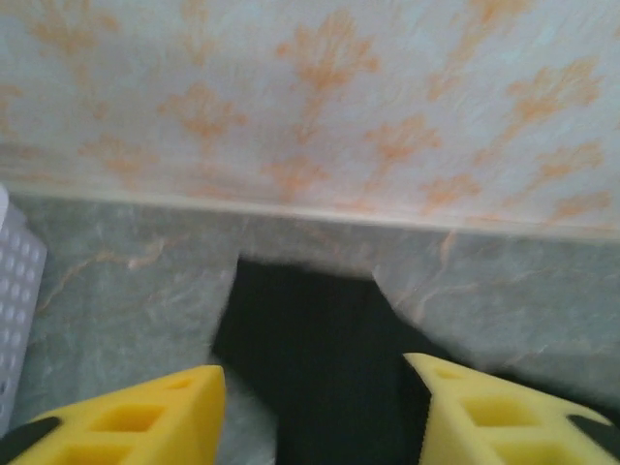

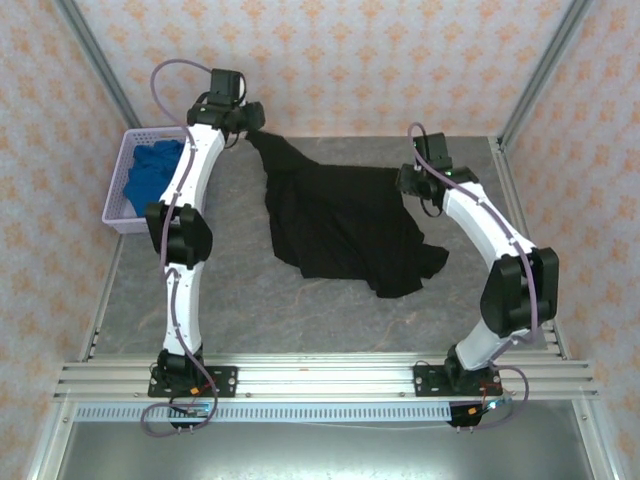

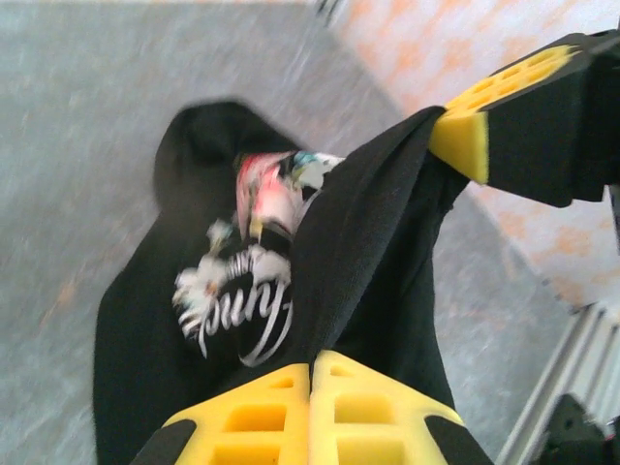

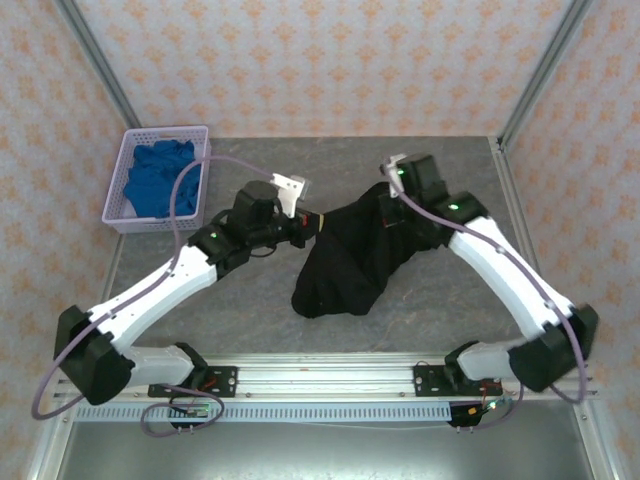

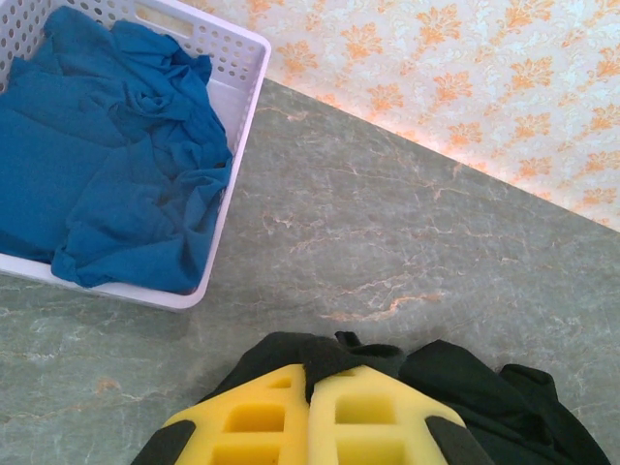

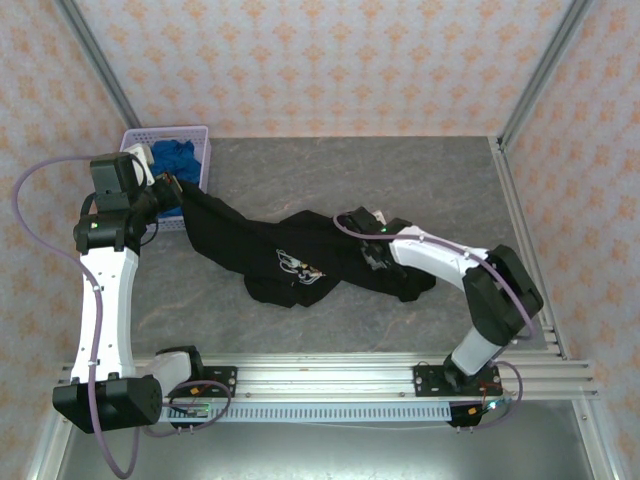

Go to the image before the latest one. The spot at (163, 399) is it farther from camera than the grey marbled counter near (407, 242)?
No
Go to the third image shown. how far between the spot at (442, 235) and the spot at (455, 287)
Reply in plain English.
Looks like 7.7 centimetres.
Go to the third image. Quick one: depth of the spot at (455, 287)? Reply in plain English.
Maybe 49.5 centimetres.
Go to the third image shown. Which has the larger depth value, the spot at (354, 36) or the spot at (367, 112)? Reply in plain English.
The spot at (354, 36).
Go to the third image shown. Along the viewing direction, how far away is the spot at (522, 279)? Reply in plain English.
It's roughly 56.7 centimetres from the lens.
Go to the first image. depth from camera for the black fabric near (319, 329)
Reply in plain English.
That's 30.7 centimetres.
